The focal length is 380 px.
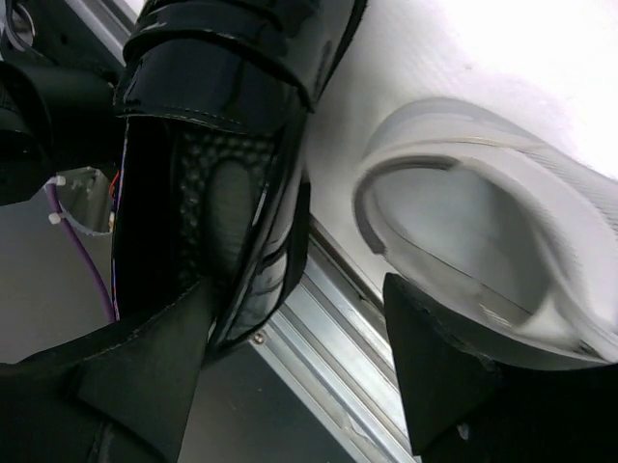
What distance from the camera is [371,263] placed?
226mm

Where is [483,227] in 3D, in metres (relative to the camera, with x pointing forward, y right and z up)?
(0.195, 0.089, 0.004)

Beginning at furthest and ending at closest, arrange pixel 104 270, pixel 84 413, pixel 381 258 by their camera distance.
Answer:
pixel 104 270 > pixel 381 258 > pixel 84 413

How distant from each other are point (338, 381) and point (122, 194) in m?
0.183

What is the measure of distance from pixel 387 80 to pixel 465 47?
3.8 centimetres

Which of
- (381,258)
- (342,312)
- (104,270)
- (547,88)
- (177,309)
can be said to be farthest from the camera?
(104,270)

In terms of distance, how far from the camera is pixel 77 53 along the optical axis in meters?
0.257

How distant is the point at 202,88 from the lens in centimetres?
12.4

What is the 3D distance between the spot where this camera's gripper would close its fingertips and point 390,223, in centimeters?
8.5

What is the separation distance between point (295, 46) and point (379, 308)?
15.7cm

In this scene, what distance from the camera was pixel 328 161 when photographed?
0.217 m

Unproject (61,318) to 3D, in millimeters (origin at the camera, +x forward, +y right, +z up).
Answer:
(377, -249, -84)

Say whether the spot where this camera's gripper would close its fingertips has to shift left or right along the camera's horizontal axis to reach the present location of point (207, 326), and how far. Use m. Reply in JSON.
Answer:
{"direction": "left", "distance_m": 0.032}

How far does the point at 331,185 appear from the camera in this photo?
22.1cm

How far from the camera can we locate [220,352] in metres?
0.166

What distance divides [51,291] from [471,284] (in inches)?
14.87

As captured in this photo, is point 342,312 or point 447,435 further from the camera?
point 342,312

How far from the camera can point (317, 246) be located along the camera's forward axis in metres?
0.238

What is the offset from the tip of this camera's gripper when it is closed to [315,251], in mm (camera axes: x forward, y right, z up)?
(90, 8, 9)

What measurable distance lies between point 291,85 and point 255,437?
11.47 inches

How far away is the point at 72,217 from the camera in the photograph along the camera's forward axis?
1.035 ft

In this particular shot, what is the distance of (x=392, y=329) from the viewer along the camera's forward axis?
130 millimetres

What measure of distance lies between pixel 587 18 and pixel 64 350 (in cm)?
21.2

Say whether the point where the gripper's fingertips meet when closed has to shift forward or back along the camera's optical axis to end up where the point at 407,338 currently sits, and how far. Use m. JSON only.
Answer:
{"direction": "back", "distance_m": 0.039}

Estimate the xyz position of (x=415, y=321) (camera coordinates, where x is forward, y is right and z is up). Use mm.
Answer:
(100, 28, -23)

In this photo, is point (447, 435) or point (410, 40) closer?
point (447, 435)
